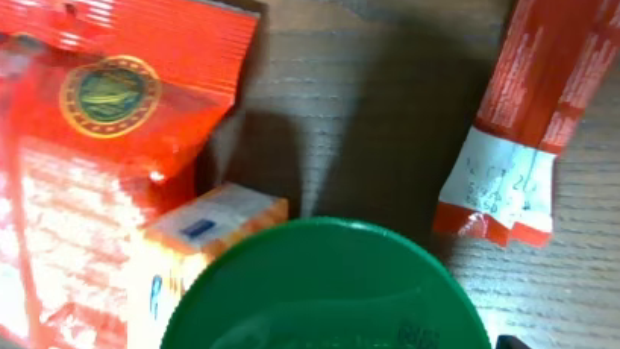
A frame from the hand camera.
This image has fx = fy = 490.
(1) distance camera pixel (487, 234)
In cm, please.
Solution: 14.4cm
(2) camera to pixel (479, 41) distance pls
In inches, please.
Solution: 5.5in
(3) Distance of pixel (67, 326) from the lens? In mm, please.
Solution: 177mm
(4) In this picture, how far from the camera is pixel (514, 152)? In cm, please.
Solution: 13.0cm
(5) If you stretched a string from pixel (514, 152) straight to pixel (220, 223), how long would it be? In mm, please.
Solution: 82mm
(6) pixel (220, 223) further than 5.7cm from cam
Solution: yes
